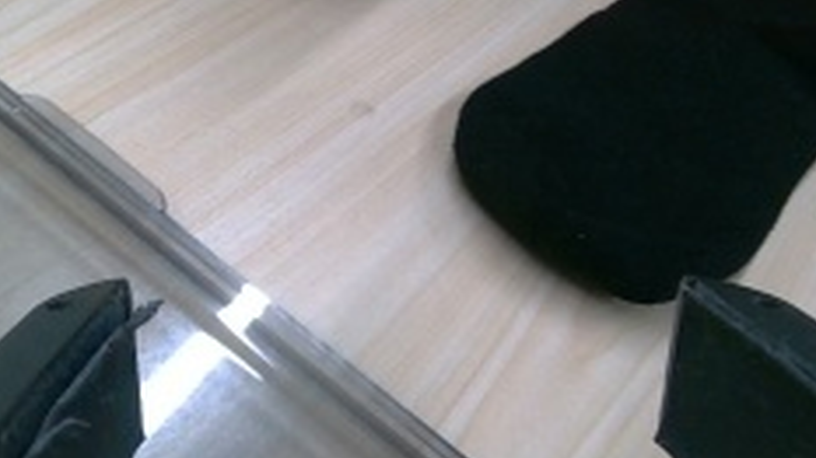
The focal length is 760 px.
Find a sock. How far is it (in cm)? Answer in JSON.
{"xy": [642, 145], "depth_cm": 20.8}
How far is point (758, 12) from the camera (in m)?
0.260
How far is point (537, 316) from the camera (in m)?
0.173
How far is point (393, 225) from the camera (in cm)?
17.8
